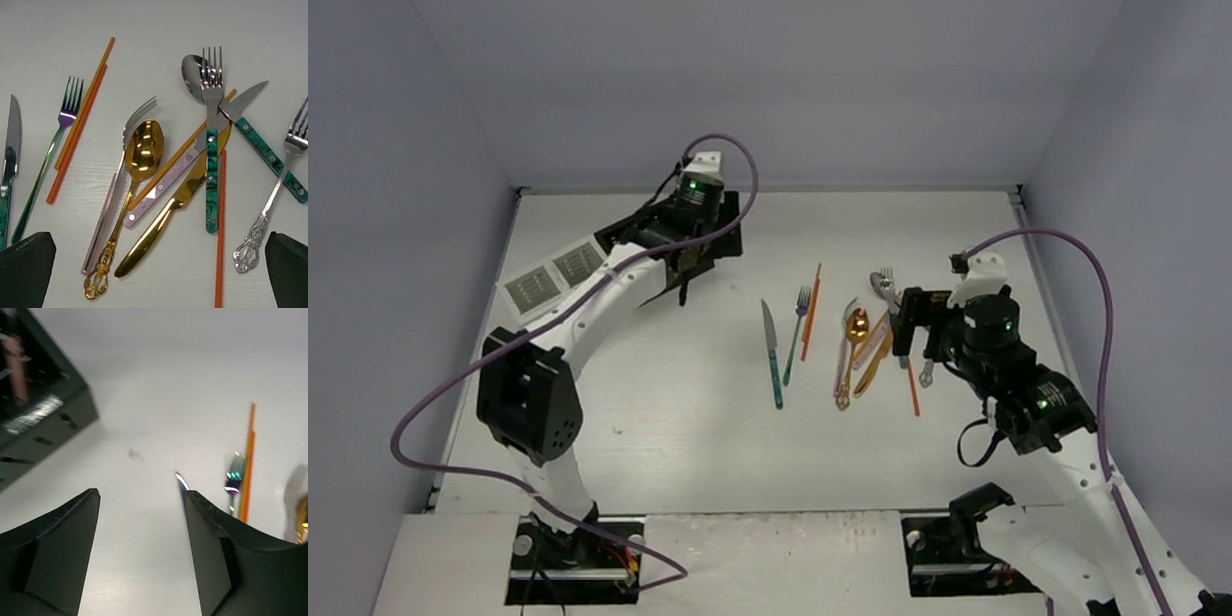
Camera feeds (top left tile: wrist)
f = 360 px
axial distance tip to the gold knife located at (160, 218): 0.147 metres
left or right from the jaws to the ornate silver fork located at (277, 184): right
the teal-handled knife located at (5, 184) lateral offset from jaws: left: 0.179 metres
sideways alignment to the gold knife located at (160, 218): right: 0.003 metres
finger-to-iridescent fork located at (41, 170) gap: 0.302 metres
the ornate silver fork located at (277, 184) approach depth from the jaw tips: 0.169 metres
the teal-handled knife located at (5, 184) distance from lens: 0.417 metres
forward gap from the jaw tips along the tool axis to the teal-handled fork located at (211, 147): 0.210 metres
